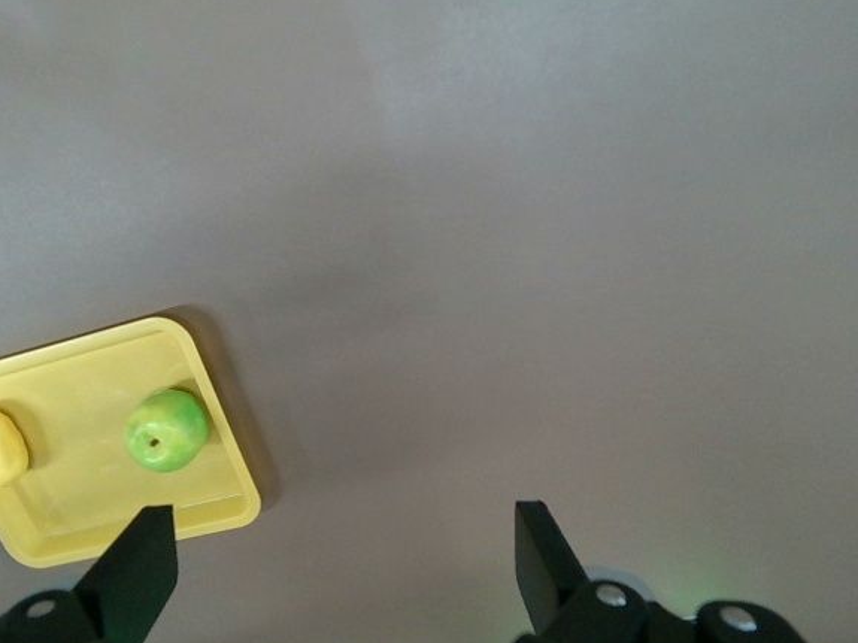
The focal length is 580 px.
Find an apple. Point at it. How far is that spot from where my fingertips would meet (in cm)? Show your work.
Where the fingertips would meet: pixel (345, 513), depth ≈ 16.4 cm
Apple: pixel (166, 431), depth ≈ 57.5 cm
Forward = object depth - fingertip depth = 57.5 - 16.4 = 41.1 cm
Right of the fingertips ≈ -20.7 cm
Down from the fingertips ≈ 6.8 cm
Distance = √(forward² + right² + down²) = √(41.1² + (-20.7)² + 6.8²) = 46.5 cm
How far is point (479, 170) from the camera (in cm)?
54.2
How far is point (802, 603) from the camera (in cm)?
67.6
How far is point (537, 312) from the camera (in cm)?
58.3
